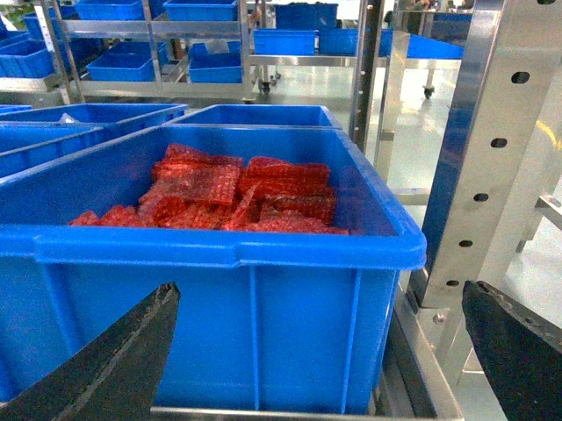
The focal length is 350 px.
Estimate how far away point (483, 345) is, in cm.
9.2
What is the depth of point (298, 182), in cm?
57.1
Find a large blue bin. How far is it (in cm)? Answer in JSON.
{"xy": [28, 151], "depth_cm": 48.0}
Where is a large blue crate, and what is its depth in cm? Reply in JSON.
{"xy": [297, 116], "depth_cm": 110.0}
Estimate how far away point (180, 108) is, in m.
1.044
